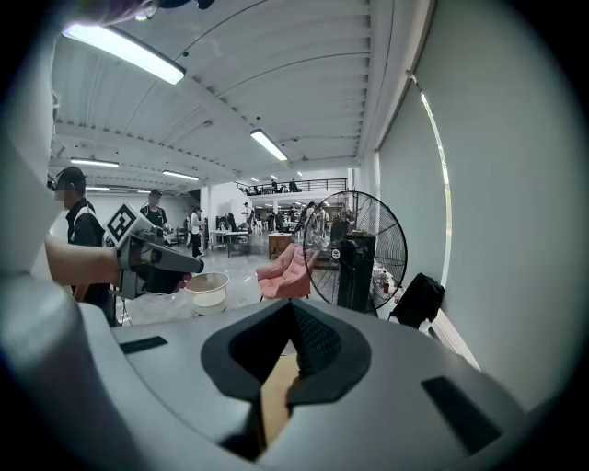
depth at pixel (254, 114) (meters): 1.83
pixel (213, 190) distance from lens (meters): 5.65
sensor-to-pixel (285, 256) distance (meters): 2.18
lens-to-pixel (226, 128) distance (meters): 2.12
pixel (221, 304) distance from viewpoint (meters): 1.69
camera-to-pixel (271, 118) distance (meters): 1.95
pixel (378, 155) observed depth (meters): 2.27
